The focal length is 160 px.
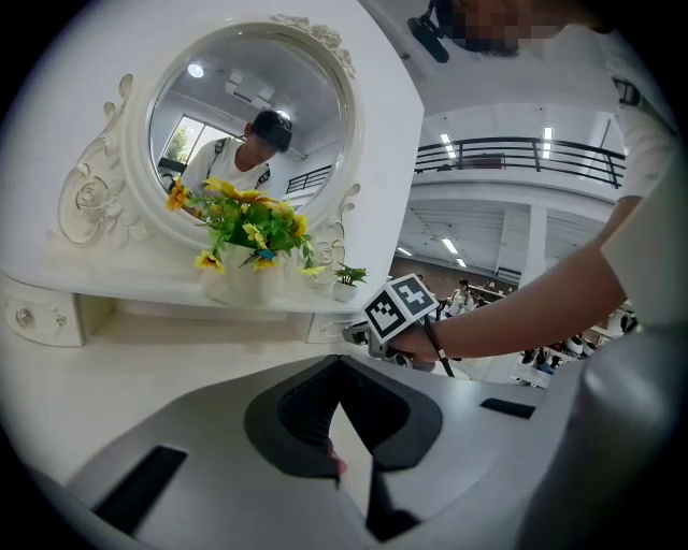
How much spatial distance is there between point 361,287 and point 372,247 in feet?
0.506

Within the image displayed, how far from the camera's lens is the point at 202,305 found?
0.563 ft

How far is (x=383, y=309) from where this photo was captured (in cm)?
21.8

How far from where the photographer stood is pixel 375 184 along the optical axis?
511 mm

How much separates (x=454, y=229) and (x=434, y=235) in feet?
2.038

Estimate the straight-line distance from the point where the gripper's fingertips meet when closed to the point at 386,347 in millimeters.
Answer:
155

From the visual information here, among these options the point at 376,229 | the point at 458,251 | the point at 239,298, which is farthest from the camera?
the point at 458,251

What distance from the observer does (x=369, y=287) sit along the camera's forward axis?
646 millimetres

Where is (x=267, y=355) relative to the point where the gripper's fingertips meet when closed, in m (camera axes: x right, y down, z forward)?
(-0.135, 0.083, 0.136)

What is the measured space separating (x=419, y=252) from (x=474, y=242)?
185.0cm

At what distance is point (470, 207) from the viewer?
2103 mm

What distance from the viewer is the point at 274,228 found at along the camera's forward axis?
0.179 metres

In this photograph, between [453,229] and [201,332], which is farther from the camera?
[453,229]

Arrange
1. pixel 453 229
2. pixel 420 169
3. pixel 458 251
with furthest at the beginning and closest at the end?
pixel 458 251
pixel 453 229
pixel 420 169

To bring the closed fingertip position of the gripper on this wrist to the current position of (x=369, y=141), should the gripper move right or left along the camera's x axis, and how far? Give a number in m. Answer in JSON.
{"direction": "right", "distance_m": 0.081}

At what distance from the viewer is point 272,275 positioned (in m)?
0.224

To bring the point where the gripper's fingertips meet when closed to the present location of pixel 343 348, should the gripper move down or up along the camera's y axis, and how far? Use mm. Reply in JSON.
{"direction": "down", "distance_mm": 116}

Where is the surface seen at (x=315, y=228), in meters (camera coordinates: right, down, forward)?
(-0.063, -0.114, 0.380)

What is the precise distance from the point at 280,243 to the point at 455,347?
0.910ft

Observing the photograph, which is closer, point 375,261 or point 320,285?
point 320,285

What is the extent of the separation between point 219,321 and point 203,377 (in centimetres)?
13.8

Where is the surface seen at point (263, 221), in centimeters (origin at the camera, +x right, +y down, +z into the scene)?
(-8.8, -6.1, 16.9)

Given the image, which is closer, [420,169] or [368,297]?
[368,297]

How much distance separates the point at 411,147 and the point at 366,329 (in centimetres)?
86.4

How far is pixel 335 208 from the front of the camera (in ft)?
1.327

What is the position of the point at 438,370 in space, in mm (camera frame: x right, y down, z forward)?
(255, 251, 356)

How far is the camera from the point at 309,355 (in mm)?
289
